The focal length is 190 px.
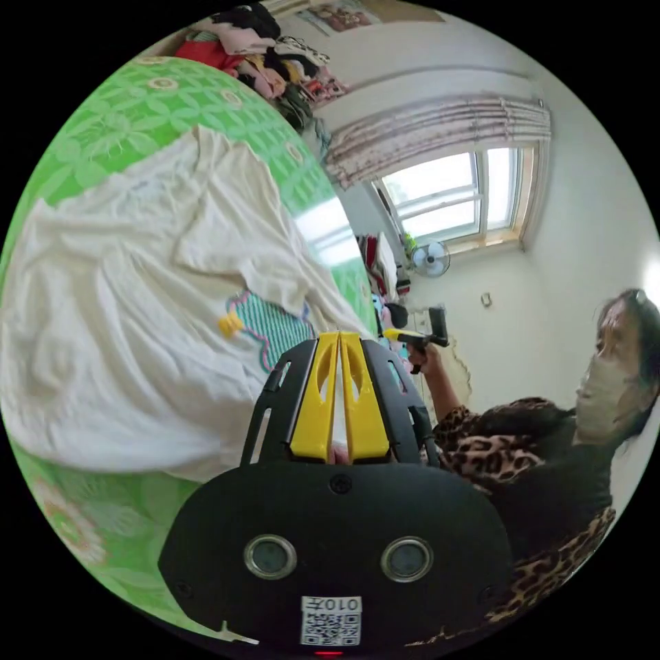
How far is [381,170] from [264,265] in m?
1.824

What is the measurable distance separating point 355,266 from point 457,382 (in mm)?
2429

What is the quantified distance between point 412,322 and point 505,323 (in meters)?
1.401

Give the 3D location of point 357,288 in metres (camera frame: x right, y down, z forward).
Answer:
(0.064, -0.126, 0.486)

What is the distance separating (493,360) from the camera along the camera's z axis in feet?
6.628

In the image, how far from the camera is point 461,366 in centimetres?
221.4

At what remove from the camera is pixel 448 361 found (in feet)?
7.644

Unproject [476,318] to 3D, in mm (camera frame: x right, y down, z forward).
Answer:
(2036, -261, 2280)

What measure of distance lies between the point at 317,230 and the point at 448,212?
2758mm

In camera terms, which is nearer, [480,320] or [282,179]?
[282,179]

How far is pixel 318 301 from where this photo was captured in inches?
11.45

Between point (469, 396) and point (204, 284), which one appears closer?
point (204, 284)

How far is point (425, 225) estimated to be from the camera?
2.296 metres

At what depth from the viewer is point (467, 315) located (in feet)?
7.749

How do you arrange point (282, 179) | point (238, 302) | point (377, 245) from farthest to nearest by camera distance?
point (377, 245), point (282, 179), point (238, 302)

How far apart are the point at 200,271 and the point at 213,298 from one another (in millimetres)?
28

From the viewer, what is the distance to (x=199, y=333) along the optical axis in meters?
0.133

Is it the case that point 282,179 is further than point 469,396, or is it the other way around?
point 469,396

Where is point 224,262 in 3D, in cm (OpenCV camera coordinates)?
(-10.6, -7.3, 16.4)

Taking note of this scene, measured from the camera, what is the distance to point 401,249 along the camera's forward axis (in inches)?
93.19

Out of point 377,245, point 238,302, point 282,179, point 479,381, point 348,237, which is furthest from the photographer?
point 479,381

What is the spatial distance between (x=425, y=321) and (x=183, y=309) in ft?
9.485

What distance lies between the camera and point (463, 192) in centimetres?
171.4
